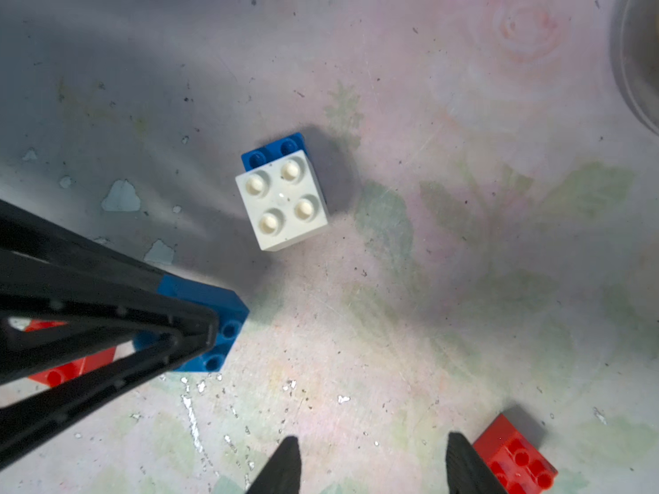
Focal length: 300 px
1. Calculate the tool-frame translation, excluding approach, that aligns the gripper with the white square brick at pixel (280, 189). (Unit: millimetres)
Left 38 mm / up 60 mm
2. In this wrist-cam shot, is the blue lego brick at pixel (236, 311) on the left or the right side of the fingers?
Left
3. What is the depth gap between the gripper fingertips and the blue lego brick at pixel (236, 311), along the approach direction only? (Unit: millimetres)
48 mm
